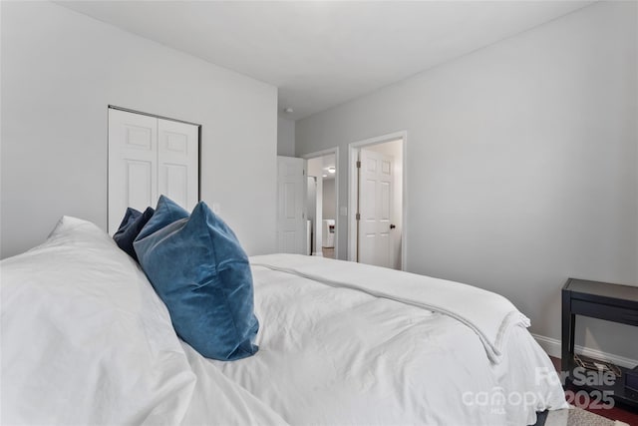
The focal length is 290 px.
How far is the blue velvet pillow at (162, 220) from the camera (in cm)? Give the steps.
Endpoints: (163, 194), (136, 241)
Physical size ~ 19.4 cm
Size in the image = sqrt((163 - 136)**2 + (241 - 194)**2) = 54 px
Distance from the camera = focal length * physical size / size in the image = 290 * 19.4 / 54 = 104.2 cm
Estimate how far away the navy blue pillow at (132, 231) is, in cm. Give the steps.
Endpoints: (150, 207), (133, 259)
Physical size ~ 22.6 cm
Size in the image = sqrt((150 - 133)**2 + (259 - 207)**2) = 55 px
Distance from the camera = focal length * physical size / size in the image = 290 * 22.6 / 55 = 119.2 cm
